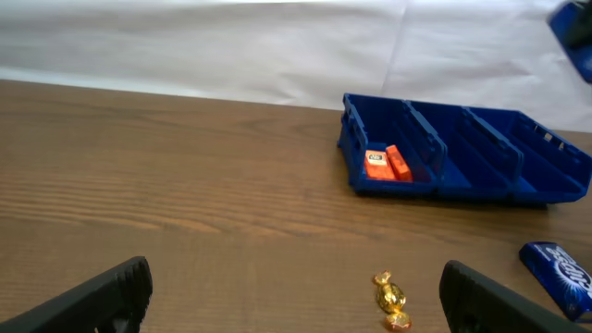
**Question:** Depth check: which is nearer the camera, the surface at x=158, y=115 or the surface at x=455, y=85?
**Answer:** the surface at x=158, y=115

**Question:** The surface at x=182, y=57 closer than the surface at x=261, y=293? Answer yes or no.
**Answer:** no

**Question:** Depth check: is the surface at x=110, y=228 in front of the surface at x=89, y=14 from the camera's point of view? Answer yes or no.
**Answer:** yes

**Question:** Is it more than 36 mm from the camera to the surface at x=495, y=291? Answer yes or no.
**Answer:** yes

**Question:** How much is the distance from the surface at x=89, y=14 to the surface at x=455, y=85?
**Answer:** 716 mm

